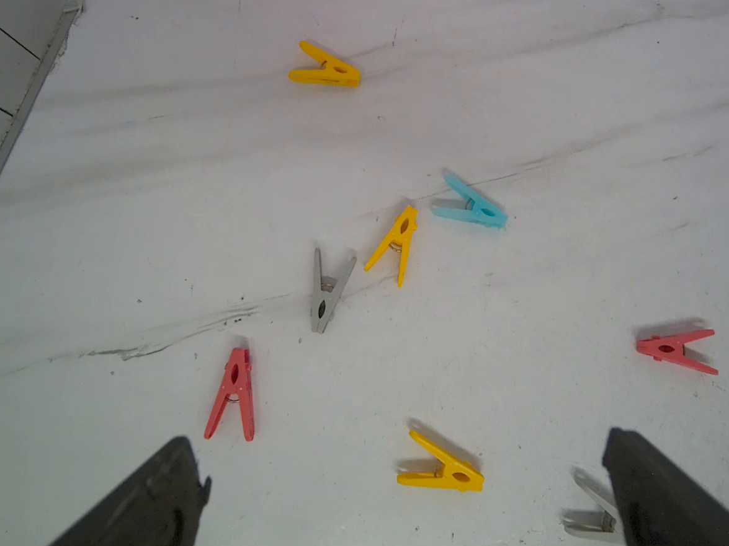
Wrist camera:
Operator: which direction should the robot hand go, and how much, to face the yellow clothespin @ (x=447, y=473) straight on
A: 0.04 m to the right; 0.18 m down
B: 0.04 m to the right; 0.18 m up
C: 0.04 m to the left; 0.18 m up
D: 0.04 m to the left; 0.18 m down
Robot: A
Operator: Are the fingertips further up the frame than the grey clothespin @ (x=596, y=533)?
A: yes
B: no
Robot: A
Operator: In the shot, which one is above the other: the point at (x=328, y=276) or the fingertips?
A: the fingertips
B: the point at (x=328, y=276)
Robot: B
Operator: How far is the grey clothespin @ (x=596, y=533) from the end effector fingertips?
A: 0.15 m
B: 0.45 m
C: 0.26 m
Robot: C
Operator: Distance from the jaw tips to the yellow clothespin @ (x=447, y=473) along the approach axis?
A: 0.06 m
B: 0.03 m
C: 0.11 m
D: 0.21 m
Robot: C
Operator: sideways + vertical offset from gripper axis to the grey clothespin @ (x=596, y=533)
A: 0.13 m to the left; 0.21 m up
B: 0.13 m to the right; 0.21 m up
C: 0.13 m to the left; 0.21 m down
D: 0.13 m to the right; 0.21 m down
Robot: D
